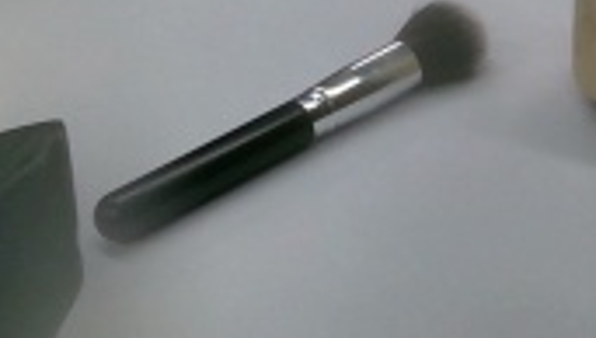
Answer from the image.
For this image, determine the depth of the surface at (291, 141). -> about 0.269 m
For this image, determine the depth of the surface at (507, 290). -> about 0.212 m
For this image, determine the depth of the surface at (409, 8). -> about 0.350 m
For this image, determine the depth of the surface at (541, 57). -> about 0.302 m
For this image, determine the depth of the surface at (350, 15). -> about 0.354 m
For this image, determine the depth of the surface at (22, 214). -> about 0.079 m
